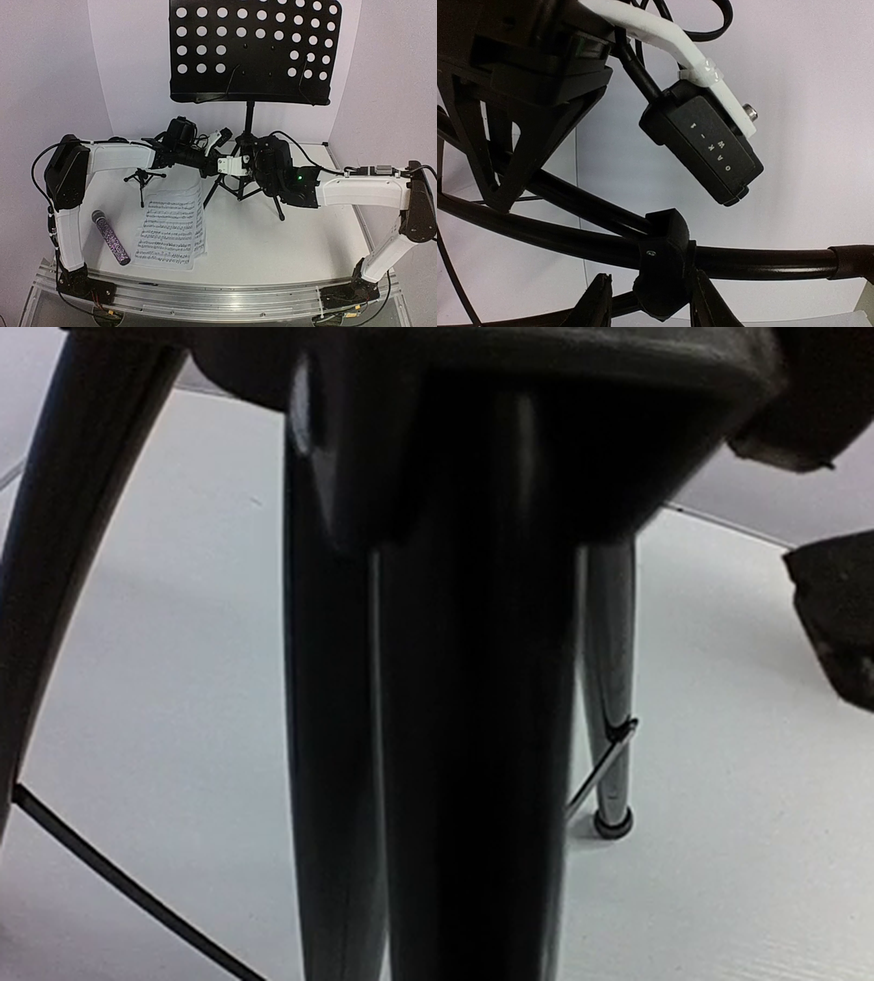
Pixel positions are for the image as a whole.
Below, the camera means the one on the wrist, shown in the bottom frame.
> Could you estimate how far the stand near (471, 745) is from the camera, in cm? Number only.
5.1
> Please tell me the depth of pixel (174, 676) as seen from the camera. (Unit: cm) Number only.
37.6
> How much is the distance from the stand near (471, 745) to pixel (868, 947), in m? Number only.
0.361
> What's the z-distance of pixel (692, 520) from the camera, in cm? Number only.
55.4
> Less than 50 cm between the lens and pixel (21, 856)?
yes
